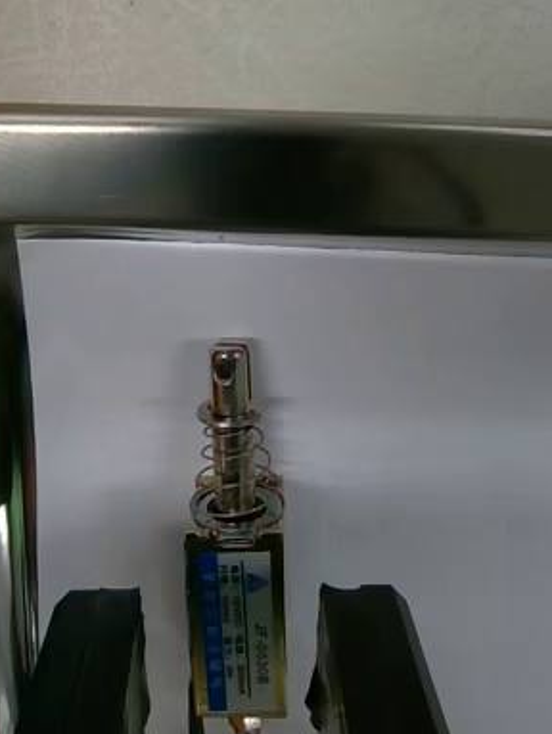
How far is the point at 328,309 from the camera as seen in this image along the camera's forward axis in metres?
0.11

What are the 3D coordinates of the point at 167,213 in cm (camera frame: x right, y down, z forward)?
(-1.1, -1.5, 7.4)

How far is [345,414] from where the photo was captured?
0.379 ft

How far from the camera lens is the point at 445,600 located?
0.13m

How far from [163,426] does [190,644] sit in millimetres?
30

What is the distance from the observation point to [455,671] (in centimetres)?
13.6

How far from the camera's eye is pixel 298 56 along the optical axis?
95 mm

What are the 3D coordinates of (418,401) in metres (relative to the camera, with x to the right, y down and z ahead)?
(0.021, 0.005, 0.116)

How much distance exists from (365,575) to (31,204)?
0.08m

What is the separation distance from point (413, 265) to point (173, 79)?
0.138ft

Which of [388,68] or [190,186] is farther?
[388,68]

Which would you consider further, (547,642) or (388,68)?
(547,642)

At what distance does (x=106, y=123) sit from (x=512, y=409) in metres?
0.08

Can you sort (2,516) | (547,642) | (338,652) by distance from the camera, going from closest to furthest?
(338,652)
(2,516)
(547,642)

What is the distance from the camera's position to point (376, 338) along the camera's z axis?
0.364ft

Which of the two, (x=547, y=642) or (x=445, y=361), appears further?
(x=547, y=642)

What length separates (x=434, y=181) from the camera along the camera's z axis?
0.242ft

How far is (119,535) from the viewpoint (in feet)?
0.40

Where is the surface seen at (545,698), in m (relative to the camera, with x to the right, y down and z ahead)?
(0.046, 0.056, 0.140)

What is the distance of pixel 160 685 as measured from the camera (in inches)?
5.25

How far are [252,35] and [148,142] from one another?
0.107 feet

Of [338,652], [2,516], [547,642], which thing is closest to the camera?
[338,652]
